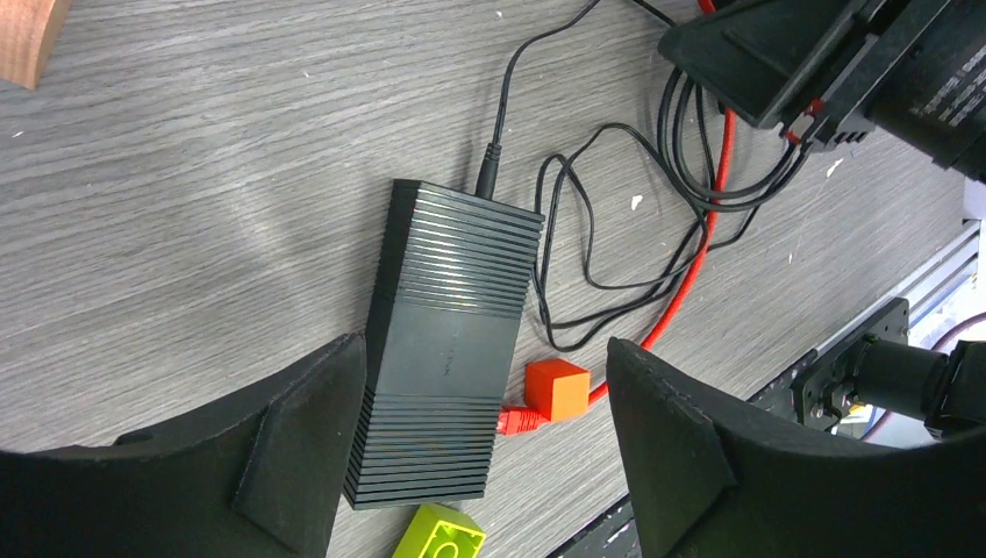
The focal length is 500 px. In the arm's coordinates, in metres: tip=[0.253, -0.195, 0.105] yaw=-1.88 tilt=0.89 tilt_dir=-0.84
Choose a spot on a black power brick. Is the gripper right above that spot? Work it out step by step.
Black power brick: at (449, 337)
Going straight down, the gripper lands at: (401, 307)
Offset right in the picture ~ 0.022 m
Offset up in the picture ~ -0.015 m
Picture right, in the arm's axes = (cos(yaw), sin(yaw)) = (cos(-1.88), sin(-1.88)) = (-0.304, -0.953)
Picture up, in the arm's axes = (-sin(yaw), cos(yaw)) = (0.953, -0.304)
Move = offset right * picture right + offset up * picture up = 0.022 * (-0.304, -0.953) + (-0.015) * (0.953, -0.304) = (-0.021, -0.016) m
Goal = tip + move = (0.253, -0.195) + (-0.021, -0.016) = (0.232, -0.211) m
Distance to move = sqrt((-0.021)**2 + (-0.016)**2) = 0.026 m
Lined up (within 0.02 m)? 0.026 >= 0.02, so no
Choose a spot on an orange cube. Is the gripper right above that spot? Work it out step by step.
Orange cube: at (557, 388)
Going straight down, the gripper lands at: (401, 307)
Offset right in the picture ~ 0.084 m
Offset up in the picture ~ -0.052 m
Picture right, in the arm's axes = (cos(yaw), sin(yaw)) = (cos(-1.88), sin(-1.88)) = (-0.304, -0.953)
Picture up, in the arm's axes = (-sin(yaw), cos(yaw)) = (0.953, -0.304)
Move = offset right * picture right + offset up * picture up = 0.084 * (-0.304, -0.953) + (-0.052) * (0.953, -0.304) = (-0.075, -0.064) m
Goal = tip + move = (0.253, -0.195) + (-0.075, -0.064) = (0.178, -0.259) m
Distance to move = sqrt((-0.075)**2 + (-0.064)**2) = 0.099 m
Lined up (within 0.02 m)? 0.099 >= 0.02, so no
